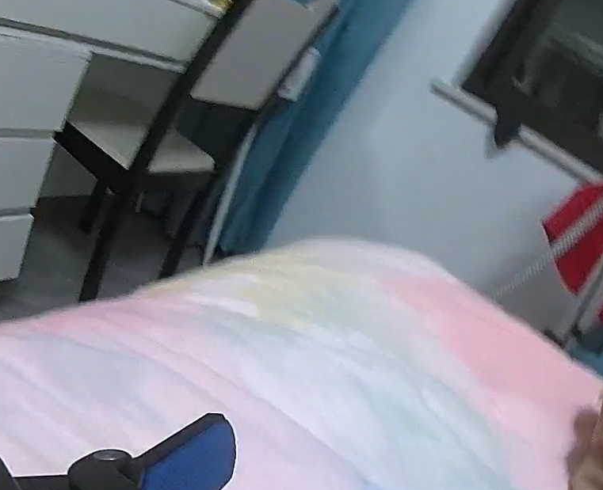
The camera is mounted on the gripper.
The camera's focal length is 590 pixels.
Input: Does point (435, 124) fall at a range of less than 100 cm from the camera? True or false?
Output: False
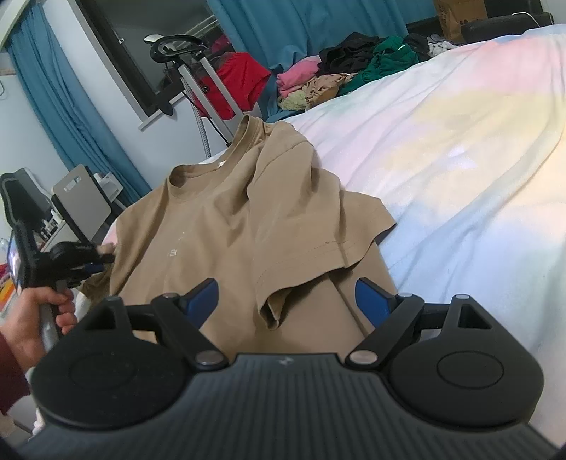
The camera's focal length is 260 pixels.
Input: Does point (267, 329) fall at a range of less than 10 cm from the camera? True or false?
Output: False
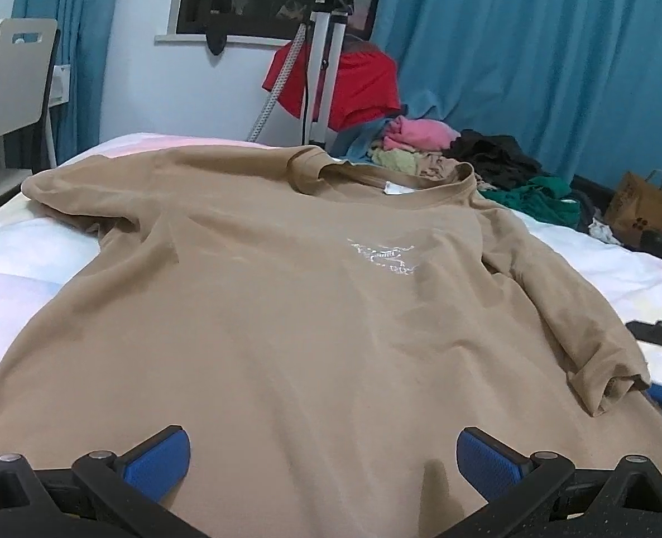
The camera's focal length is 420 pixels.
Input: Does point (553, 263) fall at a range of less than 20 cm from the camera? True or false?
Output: False
